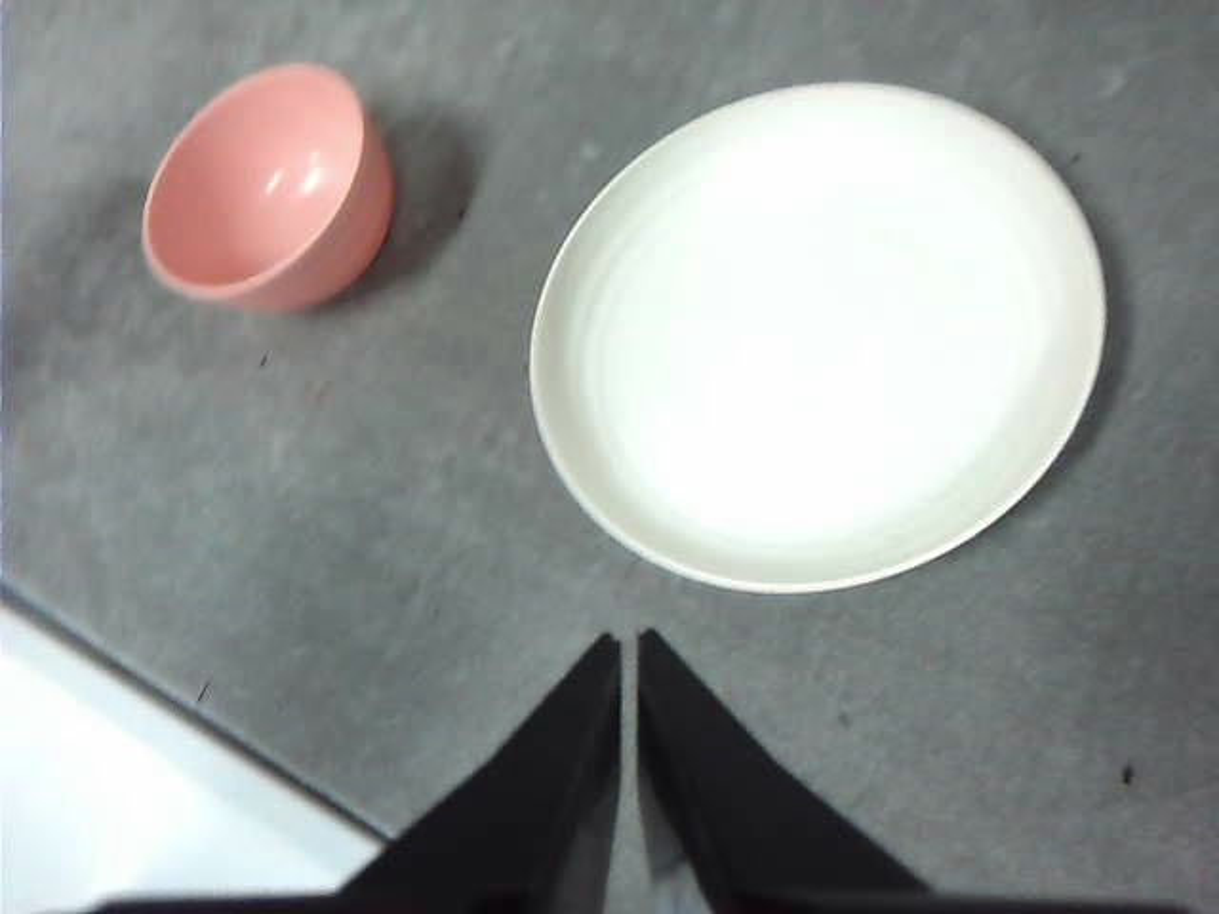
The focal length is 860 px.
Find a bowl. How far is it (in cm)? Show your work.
Position in the image: (269, 204)
Opposite edges: (161, 166), (392, 205)
Size in the image = sqrt((392 - 161)**2 + (205 - 166)**2) = 234 px
Real size ~ 11.3 cm
Depth = focal length * real size / size in the image = 860 * 11.3 / 234 = 41.5 cm
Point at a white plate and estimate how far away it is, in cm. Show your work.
Position in the image: (819, 324)
Opposite edges: (556, 468), (1077, 207)
Size in the image = sqrt((1077 - 556)**2 + (468 - 207)**2) = 583 px
Real size ~ 20.0 cm
Depth = focal length * real size / size in the image = 860 * 20.0 / 583 = 29.5 cm
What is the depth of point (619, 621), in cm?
31.8
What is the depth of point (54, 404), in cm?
45.3
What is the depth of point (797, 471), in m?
0.31
